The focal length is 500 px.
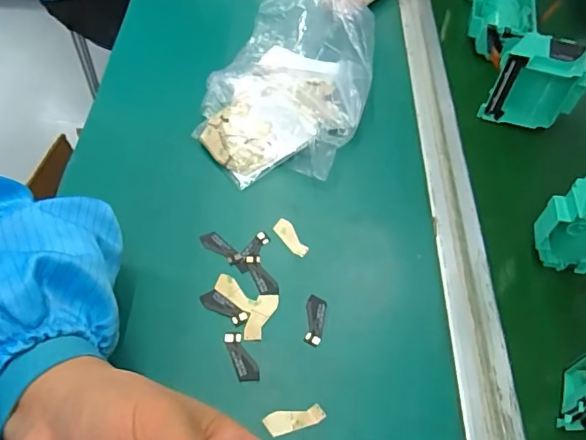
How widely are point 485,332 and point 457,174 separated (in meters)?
0.148

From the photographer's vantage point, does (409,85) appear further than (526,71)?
Yes

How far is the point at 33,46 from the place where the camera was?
1788 mm

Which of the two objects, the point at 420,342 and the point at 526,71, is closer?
the point at 420,342

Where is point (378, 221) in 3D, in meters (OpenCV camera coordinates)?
(0.069, 0.002, 0.399)

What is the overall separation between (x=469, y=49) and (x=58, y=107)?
1652 millimetres

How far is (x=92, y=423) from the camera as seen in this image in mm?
182

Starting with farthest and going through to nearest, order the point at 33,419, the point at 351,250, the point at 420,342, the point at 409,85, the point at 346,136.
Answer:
the point at 409,85 > the point at 346,136 > the point at 351,250 > the point at 420,342 > the point at 33,419

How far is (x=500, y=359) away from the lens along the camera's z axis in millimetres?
328

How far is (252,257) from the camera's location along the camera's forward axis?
0.370 meters

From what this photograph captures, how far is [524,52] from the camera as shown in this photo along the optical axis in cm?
42.7

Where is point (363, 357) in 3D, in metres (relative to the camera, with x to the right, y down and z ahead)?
(0.047, 0.092, 0.327)

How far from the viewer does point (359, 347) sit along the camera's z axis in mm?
331

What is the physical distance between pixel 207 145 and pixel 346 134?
0.120 meters

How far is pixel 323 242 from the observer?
0.383m

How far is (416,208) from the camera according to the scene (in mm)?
408

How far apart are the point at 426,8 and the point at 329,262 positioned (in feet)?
1.224

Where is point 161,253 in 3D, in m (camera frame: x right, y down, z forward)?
(-0.097, 0.025, 0.373)

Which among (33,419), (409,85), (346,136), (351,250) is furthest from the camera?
(409,85)

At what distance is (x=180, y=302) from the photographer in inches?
13.68

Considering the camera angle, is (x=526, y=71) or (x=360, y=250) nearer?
(x=360, y=250)

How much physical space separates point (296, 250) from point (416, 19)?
1.150ft

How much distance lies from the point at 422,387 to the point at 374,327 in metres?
0.050
